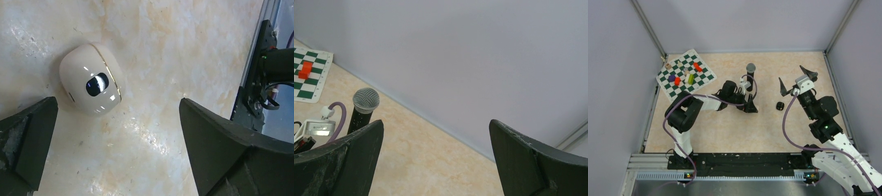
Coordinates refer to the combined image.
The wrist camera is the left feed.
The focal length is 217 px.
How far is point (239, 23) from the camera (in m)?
0.368
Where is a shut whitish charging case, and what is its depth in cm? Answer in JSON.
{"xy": [91, 79], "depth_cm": 14.2}
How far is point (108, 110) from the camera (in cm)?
15.8
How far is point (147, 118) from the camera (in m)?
0.217
